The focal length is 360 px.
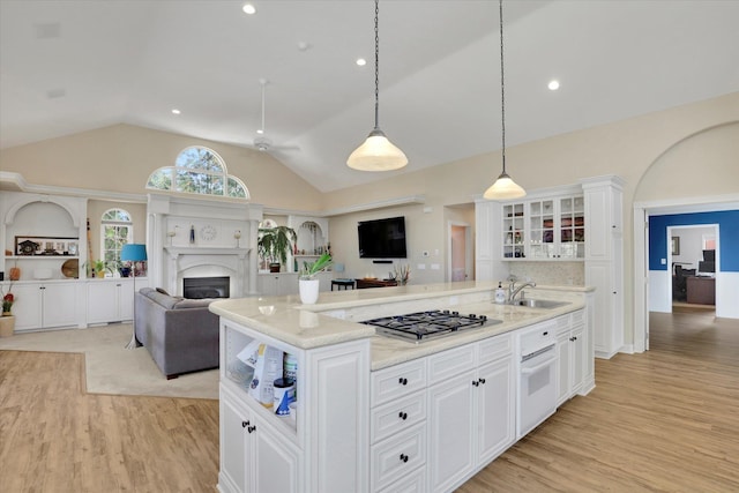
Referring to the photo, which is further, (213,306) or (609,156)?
(609,156)

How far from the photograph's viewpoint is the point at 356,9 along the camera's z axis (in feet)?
12.2

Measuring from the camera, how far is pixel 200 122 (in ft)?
22.9

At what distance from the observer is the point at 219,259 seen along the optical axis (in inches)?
310

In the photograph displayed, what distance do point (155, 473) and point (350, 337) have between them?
1857 millimetres

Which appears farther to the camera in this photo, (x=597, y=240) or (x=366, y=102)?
(x=366, y=102)

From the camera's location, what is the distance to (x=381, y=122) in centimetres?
642

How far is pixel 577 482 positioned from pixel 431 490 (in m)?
1.00

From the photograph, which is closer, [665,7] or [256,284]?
[665,7]

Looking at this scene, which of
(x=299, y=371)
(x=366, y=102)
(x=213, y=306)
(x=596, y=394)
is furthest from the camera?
(x=366, y=102)

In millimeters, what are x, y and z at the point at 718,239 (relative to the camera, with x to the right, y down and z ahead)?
(7398, -147, 7531)

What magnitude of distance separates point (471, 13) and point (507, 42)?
689 millimetres

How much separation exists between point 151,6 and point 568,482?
5.20 metres

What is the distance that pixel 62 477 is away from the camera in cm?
217

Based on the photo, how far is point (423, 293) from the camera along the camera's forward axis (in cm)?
278

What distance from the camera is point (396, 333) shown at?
2020 millimetres

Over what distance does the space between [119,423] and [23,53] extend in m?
3.74

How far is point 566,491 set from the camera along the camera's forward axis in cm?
203

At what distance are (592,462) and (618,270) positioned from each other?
11.1 feet

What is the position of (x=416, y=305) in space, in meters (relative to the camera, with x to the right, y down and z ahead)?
(0.36, 0.46, 2.76)

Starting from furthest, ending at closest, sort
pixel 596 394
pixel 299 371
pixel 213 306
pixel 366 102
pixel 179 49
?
pixel 366 102
pixel 179 49
pixel 596 394
pixel 213 306
pixel 299 371

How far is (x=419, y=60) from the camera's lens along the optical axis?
4.74 m

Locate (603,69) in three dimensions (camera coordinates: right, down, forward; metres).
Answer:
(2.84, -2.15, 4.32)
